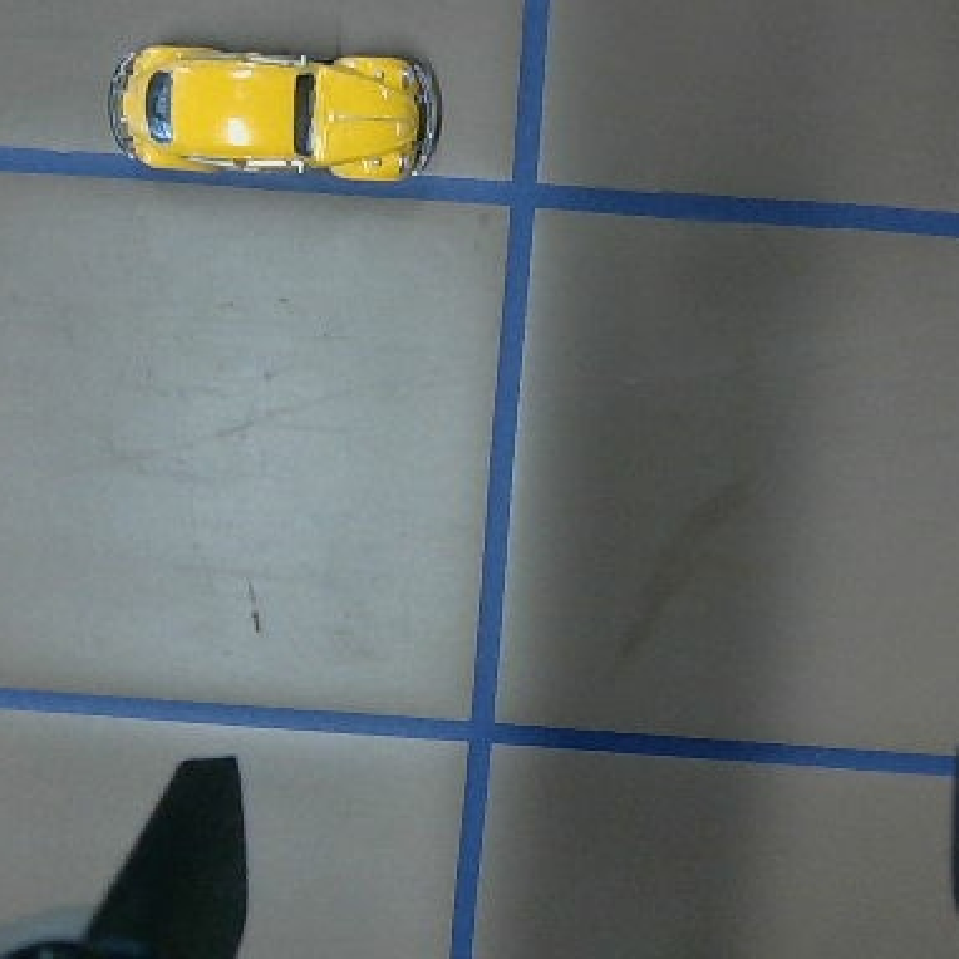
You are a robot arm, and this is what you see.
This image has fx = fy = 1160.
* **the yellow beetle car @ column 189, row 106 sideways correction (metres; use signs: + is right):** -0.130
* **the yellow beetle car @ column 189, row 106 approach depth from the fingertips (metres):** 0.285
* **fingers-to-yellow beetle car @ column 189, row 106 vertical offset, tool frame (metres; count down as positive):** -0.120
